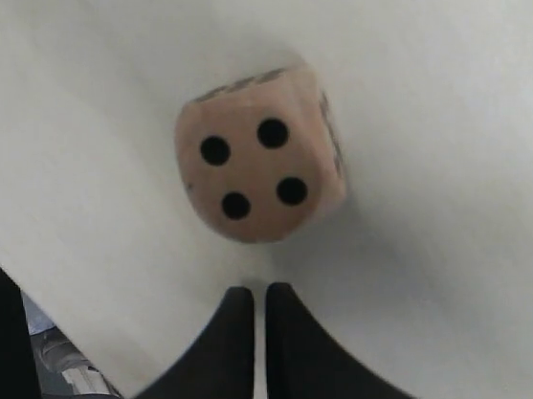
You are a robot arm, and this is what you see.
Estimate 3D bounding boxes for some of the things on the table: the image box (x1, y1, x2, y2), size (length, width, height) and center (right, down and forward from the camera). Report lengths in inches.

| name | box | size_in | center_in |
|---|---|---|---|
| wooden die | [175, 66, 345, 242] | [1.2, 1.1, 1.1] | [0.0, -0.4, 4.0] |

